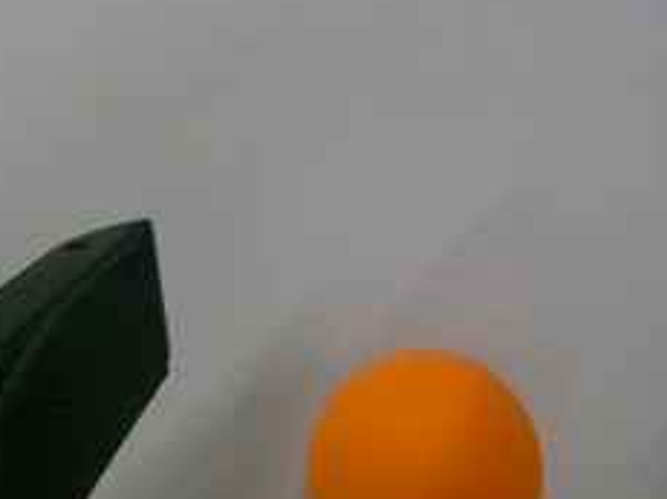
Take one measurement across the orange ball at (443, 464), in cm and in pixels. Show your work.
Real size ≈ 3.8 cm
Endpoints: (307, 464), (541, 464)
Size in pixels = 541 − 307 = 234 px
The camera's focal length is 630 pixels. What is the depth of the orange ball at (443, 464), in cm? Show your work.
Distance = focal length × real size / size in pixels = 630 × 3.8 / 234 = 10.2 cm
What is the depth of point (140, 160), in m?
0.15
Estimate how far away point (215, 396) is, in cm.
12.9
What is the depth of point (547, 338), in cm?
14.6
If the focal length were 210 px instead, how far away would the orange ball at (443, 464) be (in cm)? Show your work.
Distance = focal length × real size / size in pixels = 210 × 3.8 / 234 = 3.4 cm
